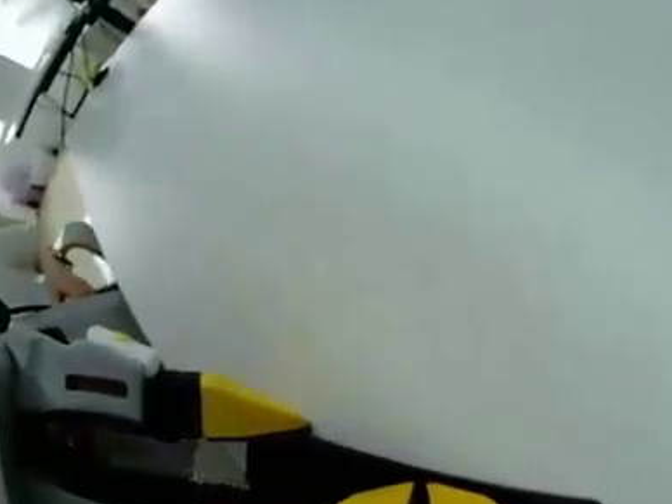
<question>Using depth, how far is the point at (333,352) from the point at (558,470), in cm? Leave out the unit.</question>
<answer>10.3</answer>
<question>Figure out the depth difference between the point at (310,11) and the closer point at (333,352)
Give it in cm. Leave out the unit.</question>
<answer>8.1</answer>
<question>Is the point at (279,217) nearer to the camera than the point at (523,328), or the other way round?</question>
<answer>point at (523,328)</answer>
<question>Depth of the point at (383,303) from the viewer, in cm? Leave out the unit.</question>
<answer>14.7</answer>
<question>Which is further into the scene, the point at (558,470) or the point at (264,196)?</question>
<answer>point at (264,196)</answer>
